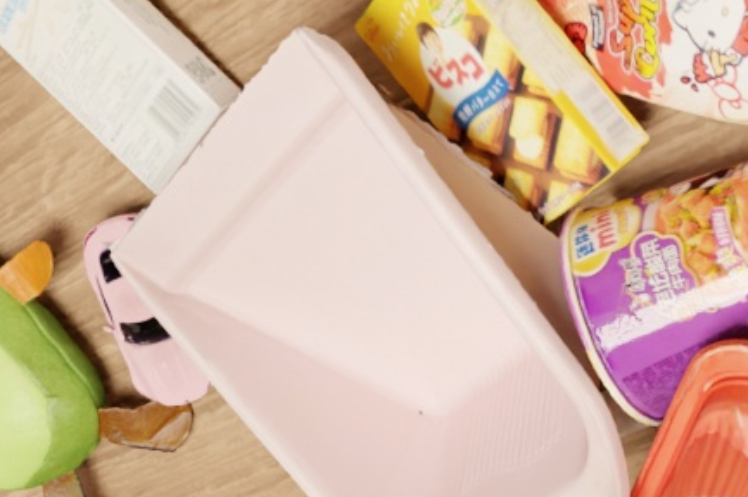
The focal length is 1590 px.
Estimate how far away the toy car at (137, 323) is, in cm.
94.4
